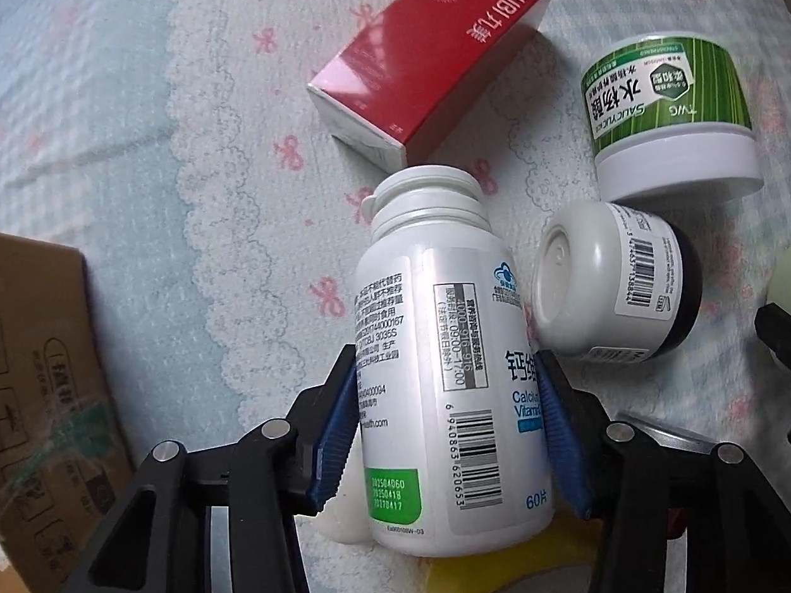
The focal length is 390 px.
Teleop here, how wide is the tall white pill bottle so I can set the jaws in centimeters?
4.6 centimetres

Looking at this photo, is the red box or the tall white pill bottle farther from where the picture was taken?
The red box

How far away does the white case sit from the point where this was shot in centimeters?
12.2 centimetres

